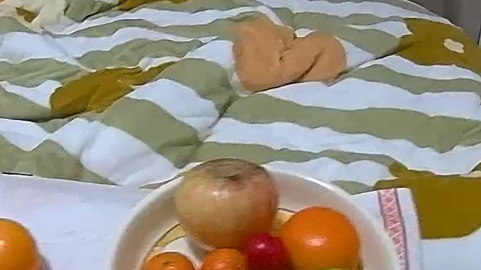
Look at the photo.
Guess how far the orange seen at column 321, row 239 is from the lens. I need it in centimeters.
approximately 33 centimeters

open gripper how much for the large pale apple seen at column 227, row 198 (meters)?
approximately 0.07 meters

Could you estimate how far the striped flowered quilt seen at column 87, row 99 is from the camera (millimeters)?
approximately 858 millimeters

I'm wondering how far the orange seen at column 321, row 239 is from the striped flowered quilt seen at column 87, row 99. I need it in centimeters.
approximately 60 centimeters

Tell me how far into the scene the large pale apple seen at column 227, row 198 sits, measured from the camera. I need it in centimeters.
approximately 34 centimeters

